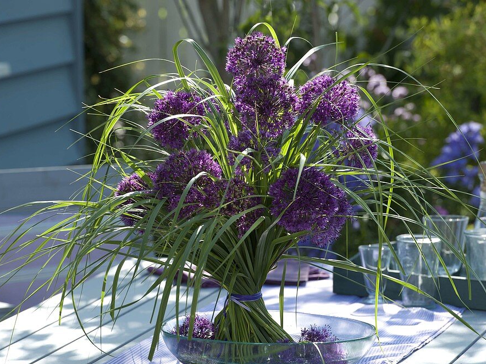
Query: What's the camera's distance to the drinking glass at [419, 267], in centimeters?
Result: 177.1 centimeters
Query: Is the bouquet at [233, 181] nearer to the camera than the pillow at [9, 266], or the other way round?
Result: the bouquet
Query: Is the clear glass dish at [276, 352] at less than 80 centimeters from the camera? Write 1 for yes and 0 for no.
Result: 0
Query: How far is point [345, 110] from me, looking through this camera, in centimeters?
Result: 142.2 centimeters
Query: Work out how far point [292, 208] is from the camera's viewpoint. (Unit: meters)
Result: 1.356 meters
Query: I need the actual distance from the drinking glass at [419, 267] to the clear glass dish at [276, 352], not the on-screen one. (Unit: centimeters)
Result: 41.4 centimeters
